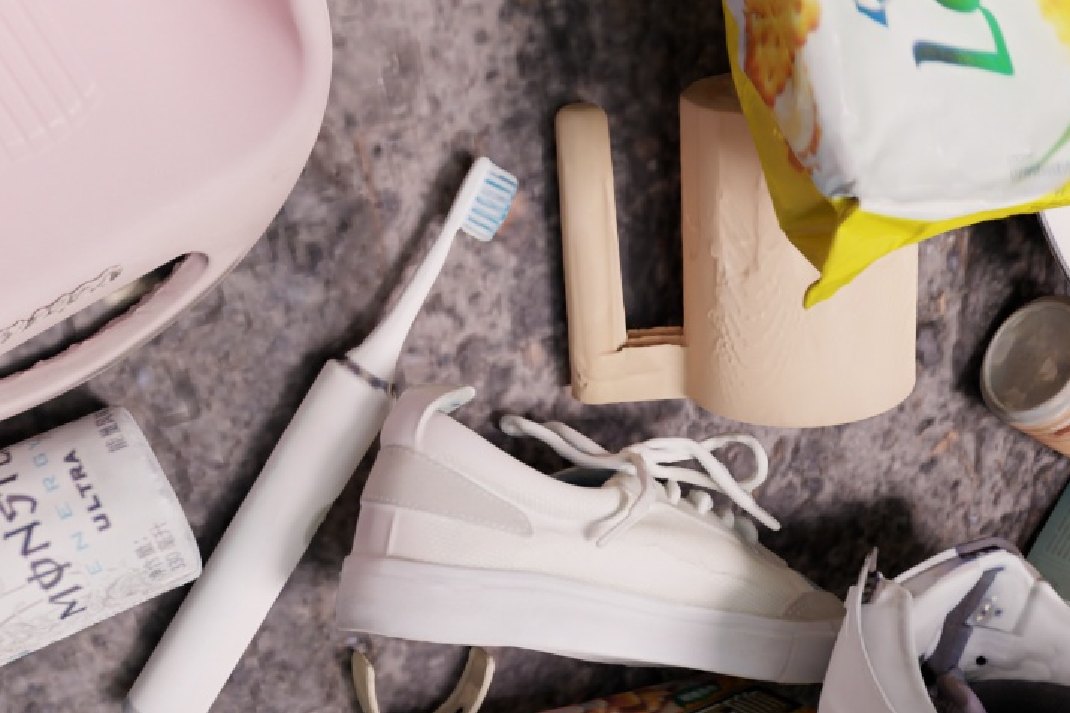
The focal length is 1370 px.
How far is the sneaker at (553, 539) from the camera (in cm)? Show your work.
Opposite edges: (347, 555), (843, 613)
True span across the view ≈ 18.4 cm
Span in pixels = √((843 − 347)² + (613 − 555)²) = 499 px
Depth = focal length × true span ÷ span in pixels = 1370 × 18.4 ÷ 499 = 50.5 cm
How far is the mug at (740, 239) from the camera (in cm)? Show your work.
Opposite edges: (562, 250), (917, 250)
True span across the view ≈ 12.2 cm
Span in pixels = 917 − 562 = 355 px
Depth = focal length × true span ÷ span in pixels = 1370 × 12.2 ÷ 355 = 47.1 cm
